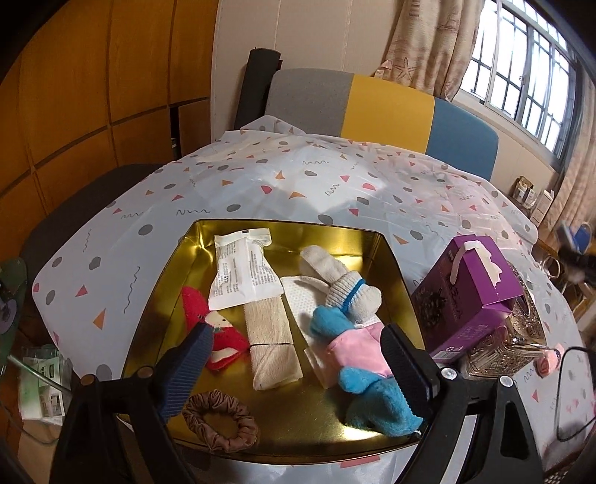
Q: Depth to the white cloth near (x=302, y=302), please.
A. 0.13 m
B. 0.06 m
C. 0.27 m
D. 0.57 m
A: C
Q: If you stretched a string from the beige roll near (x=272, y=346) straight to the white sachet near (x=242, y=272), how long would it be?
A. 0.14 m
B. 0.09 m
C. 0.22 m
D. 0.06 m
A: B
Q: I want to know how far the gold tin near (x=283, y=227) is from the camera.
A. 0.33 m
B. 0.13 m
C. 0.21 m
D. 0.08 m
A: A
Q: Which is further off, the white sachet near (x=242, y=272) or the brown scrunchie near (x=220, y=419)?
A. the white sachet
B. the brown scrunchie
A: A
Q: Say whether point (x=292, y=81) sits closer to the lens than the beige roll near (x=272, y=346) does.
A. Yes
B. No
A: B
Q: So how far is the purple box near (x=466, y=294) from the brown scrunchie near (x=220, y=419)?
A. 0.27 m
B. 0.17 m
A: A
